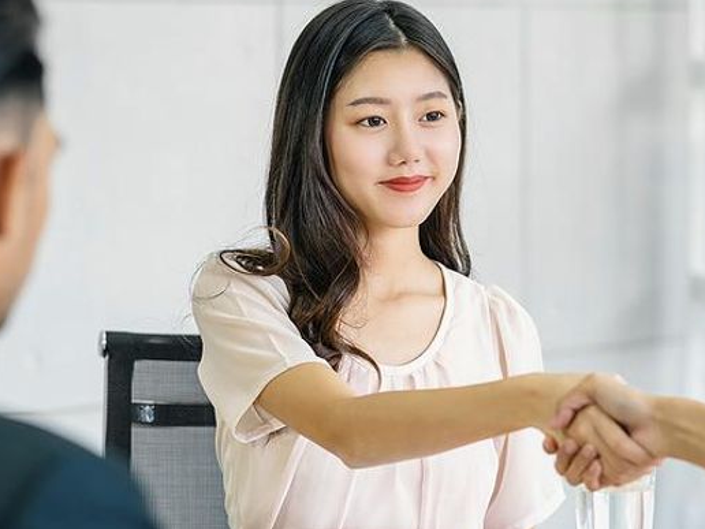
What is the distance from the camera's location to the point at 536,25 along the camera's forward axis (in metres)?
4.03

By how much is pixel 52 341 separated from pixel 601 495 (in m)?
1.65

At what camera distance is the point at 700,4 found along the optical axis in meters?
4.22

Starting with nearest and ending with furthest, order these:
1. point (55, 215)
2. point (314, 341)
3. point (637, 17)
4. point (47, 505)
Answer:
point (47, 505), point (314, 341), point (55, 215), point (637, 17)

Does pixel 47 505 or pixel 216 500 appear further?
pixel 216 500

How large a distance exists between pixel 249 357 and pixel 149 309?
3.84ft

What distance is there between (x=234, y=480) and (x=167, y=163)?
1219 mm

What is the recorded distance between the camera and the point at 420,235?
2810 millimetres

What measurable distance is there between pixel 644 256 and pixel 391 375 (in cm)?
178

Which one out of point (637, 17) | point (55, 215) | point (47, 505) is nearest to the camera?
point (47, 505)

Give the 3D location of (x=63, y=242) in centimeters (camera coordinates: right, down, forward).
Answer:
(-54, -4, 352)

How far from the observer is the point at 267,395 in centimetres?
245

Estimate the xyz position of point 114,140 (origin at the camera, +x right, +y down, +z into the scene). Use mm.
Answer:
(-454, -237, 3573)

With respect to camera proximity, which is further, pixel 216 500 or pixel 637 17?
pixel 637 17

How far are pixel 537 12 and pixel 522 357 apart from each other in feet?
4.91

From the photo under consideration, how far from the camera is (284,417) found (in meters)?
2.45

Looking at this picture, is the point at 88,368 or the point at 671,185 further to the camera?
the point at 671,185

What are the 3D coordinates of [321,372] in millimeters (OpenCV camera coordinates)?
(-40, 142, 2435)

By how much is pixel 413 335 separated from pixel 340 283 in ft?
0.43

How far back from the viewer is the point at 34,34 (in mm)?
1250

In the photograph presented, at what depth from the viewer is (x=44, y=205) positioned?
1281 mm

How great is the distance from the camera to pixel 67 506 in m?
1.08

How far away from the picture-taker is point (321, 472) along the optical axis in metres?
2.50
